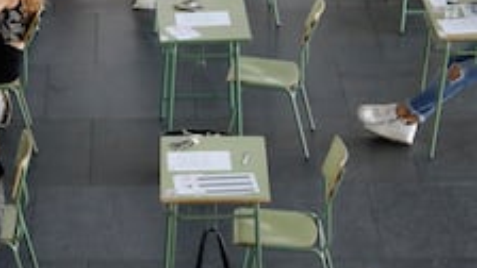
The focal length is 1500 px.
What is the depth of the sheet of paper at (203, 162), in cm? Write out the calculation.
Edge pixels: (166, 161), (231, 160)
True size ≈ 28.5 cm
Apparent size = sqrt((231 - 166)^2 + (161 - 160)^2) = 65 px
Distance from the camera = focal length * true size / apparent size = 1500 * 28.5 / 65 = 657.7 cm
